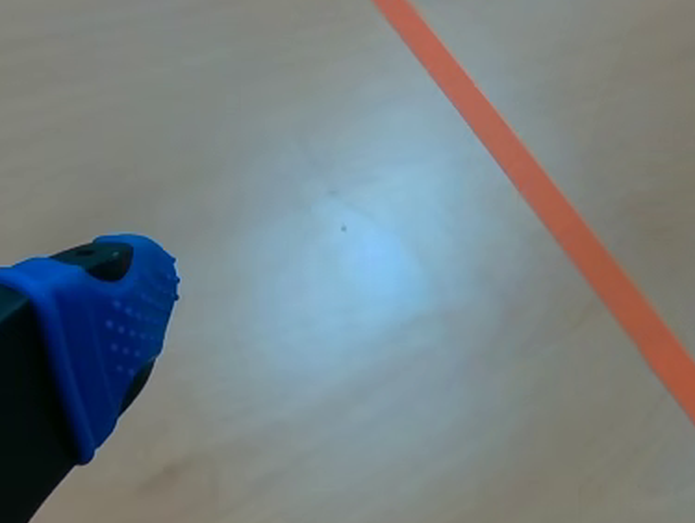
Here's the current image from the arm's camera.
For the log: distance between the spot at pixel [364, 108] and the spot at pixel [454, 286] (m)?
approximately 0.110 m
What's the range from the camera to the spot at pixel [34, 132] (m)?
approximately 0.353 m
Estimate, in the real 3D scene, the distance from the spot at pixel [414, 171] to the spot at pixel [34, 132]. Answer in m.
approximately 0.181 m
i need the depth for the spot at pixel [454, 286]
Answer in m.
approximately 0.330 m
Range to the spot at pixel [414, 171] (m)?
approximately 0.359 m
